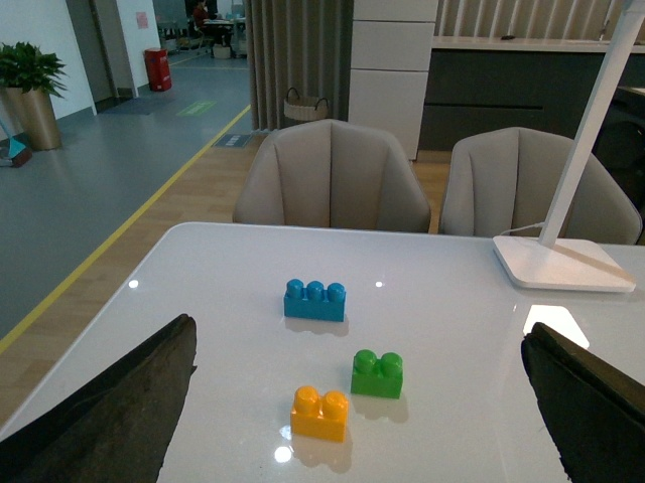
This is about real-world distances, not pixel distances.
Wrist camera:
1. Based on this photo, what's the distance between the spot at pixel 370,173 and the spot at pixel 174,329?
around 94.5cm
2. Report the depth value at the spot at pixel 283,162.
around 100.8cm
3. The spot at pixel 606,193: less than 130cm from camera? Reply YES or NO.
YES
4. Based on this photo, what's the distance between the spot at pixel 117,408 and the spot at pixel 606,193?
around 112.9cm
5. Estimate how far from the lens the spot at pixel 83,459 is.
around 6.0cm
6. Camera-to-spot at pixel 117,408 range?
around 6.8cm
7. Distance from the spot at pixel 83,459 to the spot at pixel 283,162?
around 98.0cm
